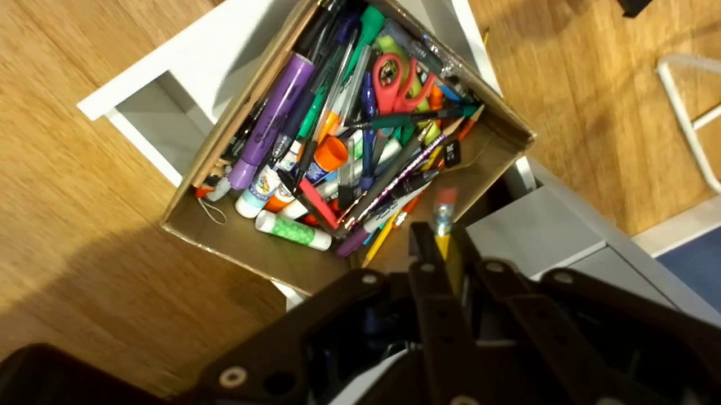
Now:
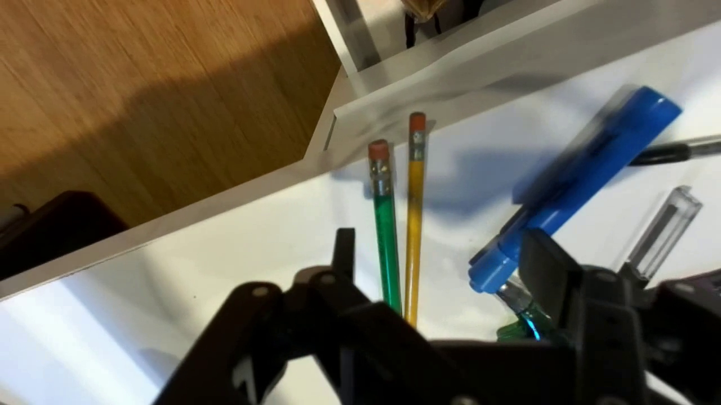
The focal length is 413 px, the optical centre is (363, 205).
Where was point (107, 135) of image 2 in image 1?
[53, 291]
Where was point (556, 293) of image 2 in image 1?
on the gripper
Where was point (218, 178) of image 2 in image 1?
[176, 305]
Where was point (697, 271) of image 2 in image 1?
out of view
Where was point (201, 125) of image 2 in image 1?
[151, 265]
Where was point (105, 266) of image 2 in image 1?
out of view
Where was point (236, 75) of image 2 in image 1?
hidden
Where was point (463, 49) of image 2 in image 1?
hidden
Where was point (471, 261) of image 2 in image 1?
out of view
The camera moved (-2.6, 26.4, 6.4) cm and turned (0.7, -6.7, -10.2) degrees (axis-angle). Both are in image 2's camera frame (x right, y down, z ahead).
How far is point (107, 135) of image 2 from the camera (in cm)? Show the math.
In image 1: (53, 291)
Lens distortion: small
Corrected for the turn = (53, 291) rotated by (-0.7, 6.7, 10.2) degrees = (112, 241)
Shift in y = 241 - 135 = 106 px
Pixels from centre = 241 - 205 = 36 px
Depth = (focal length × move down - pixels from centre × move ahead) / shift = (413 × 26.4 - 36 × 6.4) / 106 = (10903.2 - 230.4) / 106 = 10672.8 / 106 = 100.7 cm
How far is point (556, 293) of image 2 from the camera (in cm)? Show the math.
In image 1: it moves with the camera, so can't triangulate
Estimated depth ≈ 13.6 cm
